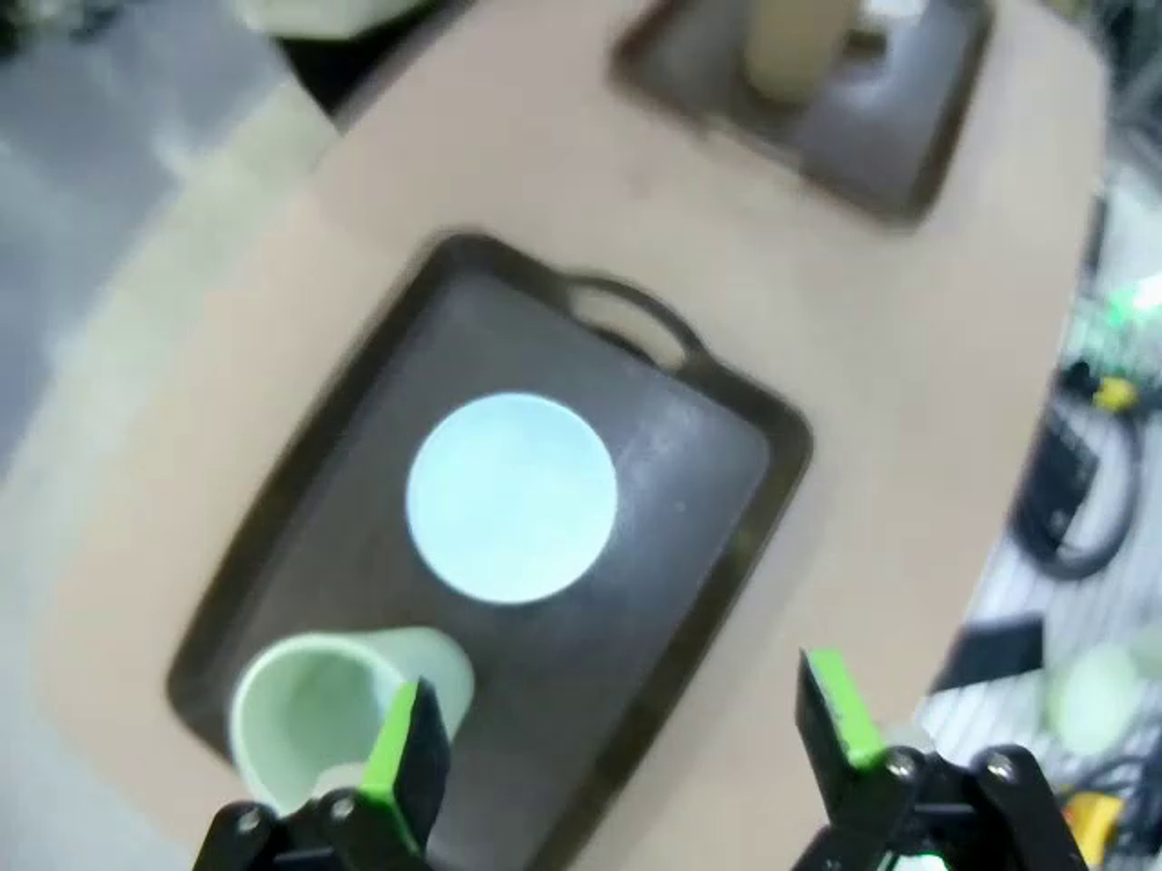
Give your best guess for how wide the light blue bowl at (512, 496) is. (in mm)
Probably around 116 mm.

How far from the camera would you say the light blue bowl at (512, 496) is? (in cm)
That's 35.4 cm.

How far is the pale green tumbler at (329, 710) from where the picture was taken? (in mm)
I'd estimate 312 mm.

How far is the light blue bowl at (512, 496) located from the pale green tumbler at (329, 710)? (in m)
I get 0.154 m.

